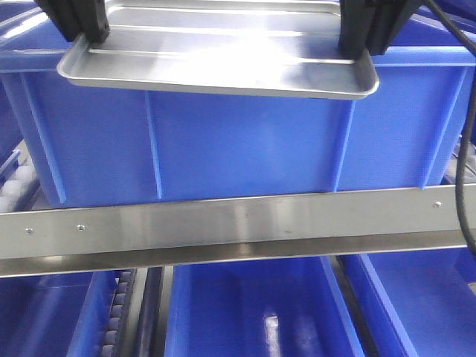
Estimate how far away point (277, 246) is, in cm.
47.9
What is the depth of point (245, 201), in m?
0.41
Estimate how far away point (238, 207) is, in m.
0.42
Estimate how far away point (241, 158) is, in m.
0.38
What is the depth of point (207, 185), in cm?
39.8
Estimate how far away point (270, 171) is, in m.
0.39
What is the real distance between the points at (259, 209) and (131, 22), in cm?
23.2
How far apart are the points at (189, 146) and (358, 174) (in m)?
0.19
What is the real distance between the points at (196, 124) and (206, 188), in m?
0.08
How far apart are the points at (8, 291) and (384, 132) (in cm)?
105.1
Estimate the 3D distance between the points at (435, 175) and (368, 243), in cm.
12.4
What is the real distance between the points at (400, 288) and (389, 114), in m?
0.74
